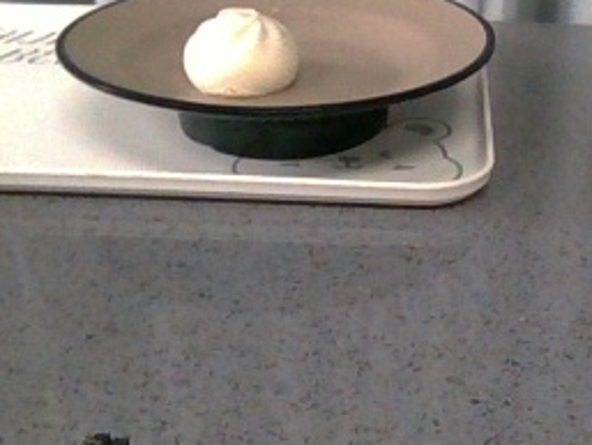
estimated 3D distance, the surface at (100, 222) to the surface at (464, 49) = 209mm
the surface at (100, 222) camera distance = 429mm
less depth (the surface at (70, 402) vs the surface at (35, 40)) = the surface at (70, 402)
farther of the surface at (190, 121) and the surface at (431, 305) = the surface at (190, 121)
